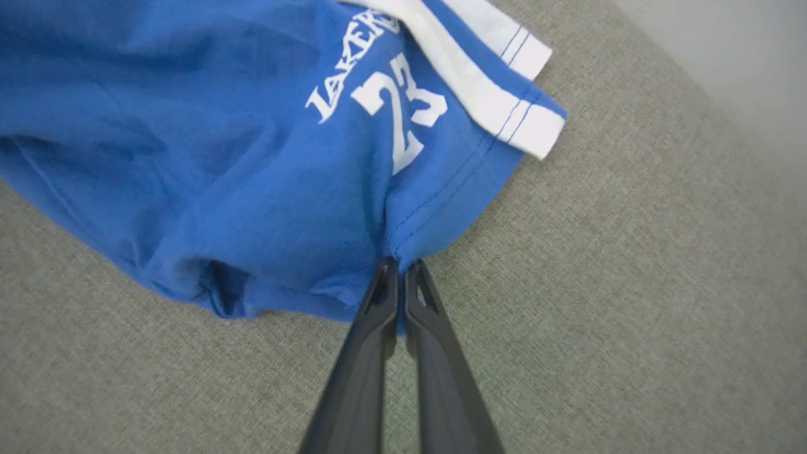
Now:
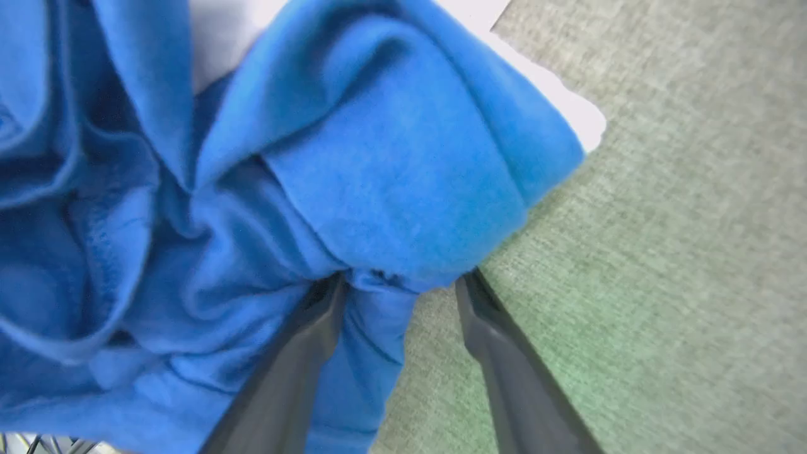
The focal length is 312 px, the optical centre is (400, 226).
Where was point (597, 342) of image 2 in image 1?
out of view
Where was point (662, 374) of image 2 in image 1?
out of view
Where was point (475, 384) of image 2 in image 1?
out of view
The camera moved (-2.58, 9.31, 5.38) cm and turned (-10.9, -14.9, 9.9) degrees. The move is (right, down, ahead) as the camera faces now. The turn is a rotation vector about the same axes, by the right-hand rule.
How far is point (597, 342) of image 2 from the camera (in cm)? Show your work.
Same point in image 1: out of view, so can't triangulate
Depth ~ 8.7 cm
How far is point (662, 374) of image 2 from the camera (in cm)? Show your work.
Same point in image 1: out of view, so can't triangulate
Depth ~ 8.5 cm
